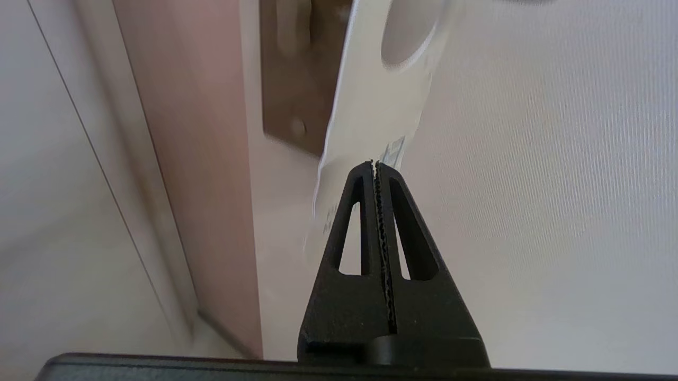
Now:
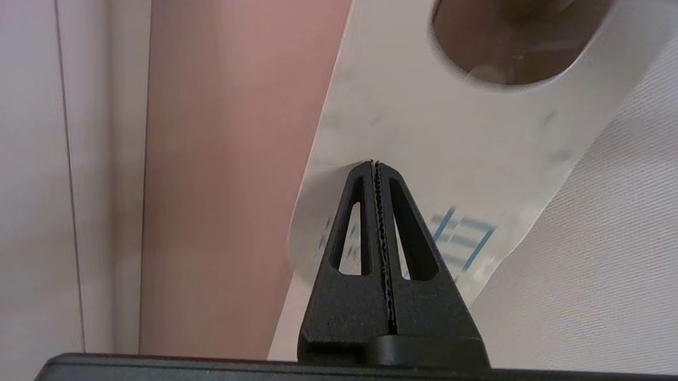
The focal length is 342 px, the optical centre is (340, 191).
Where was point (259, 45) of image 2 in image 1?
out of view
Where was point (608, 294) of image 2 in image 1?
[425, 144]
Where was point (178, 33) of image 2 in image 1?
out of view
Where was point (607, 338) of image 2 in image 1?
[433, 174]
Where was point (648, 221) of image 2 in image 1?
[430, 89]
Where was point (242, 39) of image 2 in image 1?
out of view
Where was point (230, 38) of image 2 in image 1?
out of view
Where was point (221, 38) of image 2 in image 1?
out of view
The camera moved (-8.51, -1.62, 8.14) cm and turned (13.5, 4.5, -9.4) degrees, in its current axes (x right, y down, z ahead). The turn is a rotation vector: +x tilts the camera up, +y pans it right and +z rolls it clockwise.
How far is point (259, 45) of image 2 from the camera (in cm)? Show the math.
Match in image 1: out of view, so can't triangulate
Estimated depth ≈ 32.8 cm
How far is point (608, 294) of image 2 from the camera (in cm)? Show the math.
Match in image 1: (425, 144)
Lens distortion: small
Corrected for the turn = (425, 144) rotated by (-13.5, -4.5, 9.4) degrees = (397, 237)
Disparity in x = 397 − 608 = -211 px
Pixels from centre = 397 − 340 = 57 px
Depth = (focal length × move right − pixels from centre × move ahead) ÷ disparity = (342 × (-8.51) − 57 × 8.14) ÷ (-211) = (-2910.42 − 463.98) ÷ (-211) = -3374.4 ÷ (-211) = 16.0 cm
